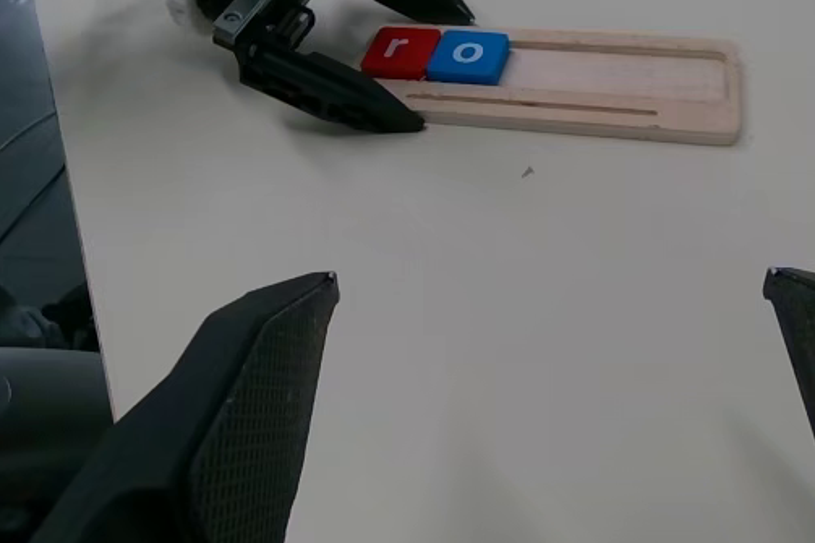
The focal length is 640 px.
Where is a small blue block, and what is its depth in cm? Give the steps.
Location: (469, 55)
Endpoints: (432, 54), (505, 60)
Apparent size = √((505 - 432)² + (60 - 54)²) = 73 px
Real size ≈ 3.3 cm
Depth = focal length × real size / apparent size = 640 × 3.3 / 73 = 28.9 cm
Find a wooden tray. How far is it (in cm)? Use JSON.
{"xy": [590, 83], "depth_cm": 27.3}
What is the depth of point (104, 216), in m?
0.259
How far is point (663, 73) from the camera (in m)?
0.274
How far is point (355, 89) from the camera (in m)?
0.256
